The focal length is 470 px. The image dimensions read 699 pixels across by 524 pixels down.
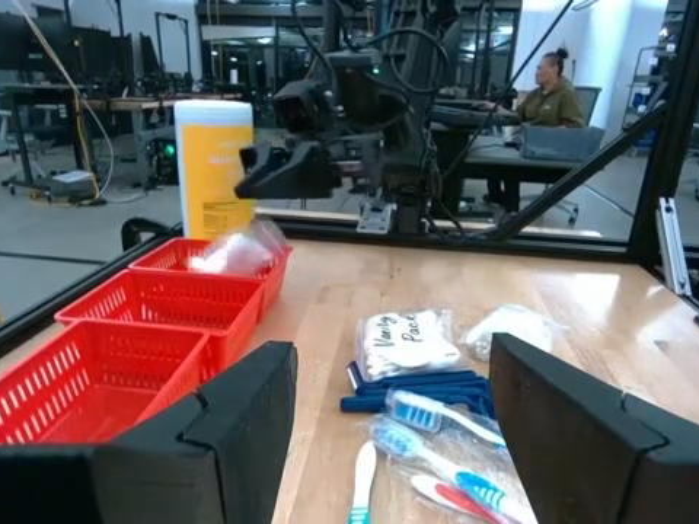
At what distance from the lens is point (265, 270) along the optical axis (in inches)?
21.07

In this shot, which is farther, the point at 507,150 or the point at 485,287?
the point at 507,150

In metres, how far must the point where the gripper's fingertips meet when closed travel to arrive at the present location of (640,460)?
0.058

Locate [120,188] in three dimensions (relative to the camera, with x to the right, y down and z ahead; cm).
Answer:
(-220.7, -70.6, 451.1)

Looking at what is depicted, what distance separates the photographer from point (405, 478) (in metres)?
0.308

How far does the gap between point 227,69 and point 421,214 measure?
4.363 m

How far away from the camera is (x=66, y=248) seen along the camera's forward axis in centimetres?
299.1

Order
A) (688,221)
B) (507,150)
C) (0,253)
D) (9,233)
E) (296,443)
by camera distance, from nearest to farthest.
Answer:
(296,443) → (507,150) → (0,253) → (9,233) → (688,221)

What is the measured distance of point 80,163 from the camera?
14.273ft

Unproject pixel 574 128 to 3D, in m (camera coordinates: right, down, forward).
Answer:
(0.584, -0.346, 1.223)

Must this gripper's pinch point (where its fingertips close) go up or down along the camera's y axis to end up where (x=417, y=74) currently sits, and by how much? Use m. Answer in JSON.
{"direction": "up", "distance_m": 0.262}

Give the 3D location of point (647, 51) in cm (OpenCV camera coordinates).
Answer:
(274.6, -194.1, 433.3)

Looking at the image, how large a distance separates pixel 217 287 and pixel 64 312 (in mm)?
140

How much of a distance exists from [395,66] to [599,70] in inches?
186.17

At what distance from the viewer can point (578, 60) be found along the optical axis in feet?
14.457

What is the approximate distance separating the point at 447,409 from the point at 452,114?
2.987 ft

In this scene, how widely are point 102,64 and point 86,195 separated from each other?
116.2 centimetres

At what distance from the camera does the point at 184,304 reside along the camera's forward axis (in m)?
0.499

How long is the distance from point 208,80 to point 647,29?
409.2 cm

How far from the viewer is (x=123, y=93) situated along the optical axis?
14.279ft

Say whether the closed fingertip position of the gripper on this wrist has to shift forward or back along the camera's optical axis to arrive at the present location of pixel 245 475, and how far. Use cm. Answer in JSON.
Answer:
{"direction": "back", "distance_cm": 4.0}

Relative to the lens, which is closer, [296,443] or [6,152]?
[296,443]

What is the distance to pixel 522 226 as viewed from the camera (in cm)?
73.4

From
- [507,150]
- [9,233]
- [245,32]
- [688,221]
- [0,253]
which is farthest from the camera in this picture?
[245,32]

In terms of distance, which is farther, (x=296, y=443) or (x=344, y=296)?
(x=344, y=296)

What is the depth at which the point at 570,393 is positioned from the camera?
0.245 ft

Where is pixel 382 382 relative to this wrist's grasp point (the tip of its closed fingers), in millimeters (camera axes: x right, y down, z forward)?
(17, 79, 280)
